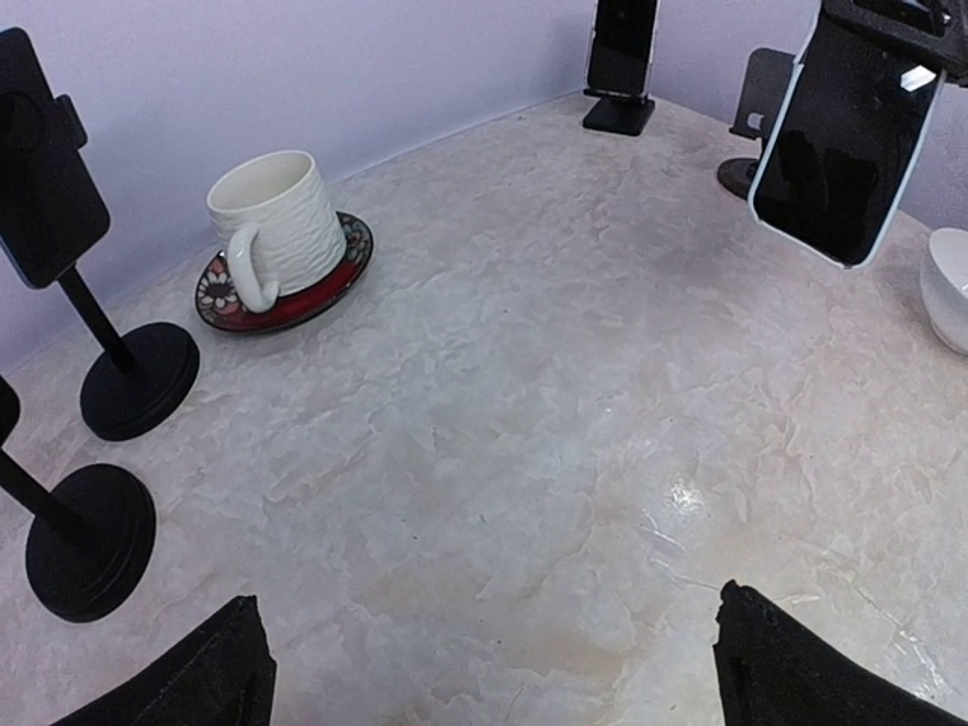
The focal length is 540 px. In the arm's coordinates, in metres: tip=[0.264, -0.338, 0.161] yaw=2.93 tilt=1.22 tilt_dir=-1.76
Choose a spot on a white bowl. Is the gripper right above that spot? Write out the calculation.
White bowl: at (935, 279)
Spot straight below the gripper: (514, 711)
Error right in the picture: about 0.326 m
Error up in the picture: about 0.213 m
Picture right, in the arm's axes = (cos(yaw), sin(yaw)) = (cos(2.93), sin(2.93)) = (-0.978, 0.210)
Picture up, in the arm's axes = (-sin(yaw), cos(yaw)) = (-0.210, -0.978)
Move = error right * picture right + error up * picture up = 0.326 * (-0.978, 0.210) + 0.213 * (-0.210, -0.978) = (-0.364, -0.140) m
New position = tip + move = (0.264, -0.338) + (-0.364, -0.140) = (-0.100, -0.478) m
Length of the move = sqrt((-0.364)^2 + (-0.140)^2) = 0.390 m
Lined up (within 0.02 m)? 0.390 >= 0.02, so no
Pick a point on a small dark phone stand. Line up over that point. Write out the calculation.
Small dark phone stand: at (93, 530)
Spot straight below the gripper: (514, 711)
Error right in the picture: about -0.258 m
Error up in the picture: about 0.078 m
Picture right, in the arm's axes = (cos(yaw), sin(yaw)) = (cos(2.93), sin(2.93)) = (-0.978, 0.210)
Picture up, in the arm's axes = (-sin(yaw), cos(yaw)) = (-0.210, -0.978)
Move = error right * picture right + error up * picture up = -0.258 * (-0.978, 0.210) + 0.078 * (-0.210, -0.978) = (0.236, -0.130) m
New position = tip + move = (0.264, -0.338) + (0.236, -0.130) = (0.500, -0.468) m
Length of the move = sqrt(0.236^2 + (-0.130)^2) = 0.269 m
Lined up to begin with (within 0.02 m)? 0.269 >= 0.02, so no
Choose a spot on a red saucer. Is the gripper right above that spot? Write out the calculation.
Red saucer: at (220, 306)
Spot straight below the gripper: (514, 711)
Error right in the picture: about -0.228 m
Error up in the picture: about 0.284 m
Picture right, in the arm's axes = (cos(yaw), sin(yaw)) = (cos(2.93), sin(2.93)) = (-0.978, 0.210)
Picture up, in the arm's axes = (-sin(yaw), cos(yaw)) = (-0.210, -0.978)
Move = error right * picture right + error up * picture up = -0.228 * (-0.978, 0.210) + 0.284 * (-0.210, -0.978) = (0.163, -0.326) m
New position = tip + move = (0.264, -0.338) + (0.163, -0.326) = (0.427, -0.664) m
Length of the move = sqrt(0.163^2 + (-0.326)^2) = 0.364 m
Lined up (within 0.02 m)? 0.364 >= 0.02, so no
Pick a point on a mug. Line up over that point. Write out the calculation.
Mug: at (269, 207)
Spot straight below the gripper: (514, 711)
Error right in the picture: about -0.156 m
Error up in the picture: about 0.291 m
Picture right, in the arm's axes = (cos(yaw), sin(yaw)) = (cos(2.93), sin(2.93)) = (-0.978, 0.210)
Picture up, in the arm's axes = (-sin(yaw), cos(yaw)) = (-0.210, -0.978)
Move = error right * picture right + error up * picture up = -0.156 * (-0.978, 0.210) + 0.291 * (-0.210, -0.978) = (0.091, -0.317) m
New position = tip + move = (0.264, -0.338) + (0.091, -0.317) = (0.355, -0.655) m
Length of the move = sqrt(0.091^2 + (-0.317)^2) = 0.330 m
Lined up to begin with (within 0.02 m)? 0.330 >= 0.02, so no
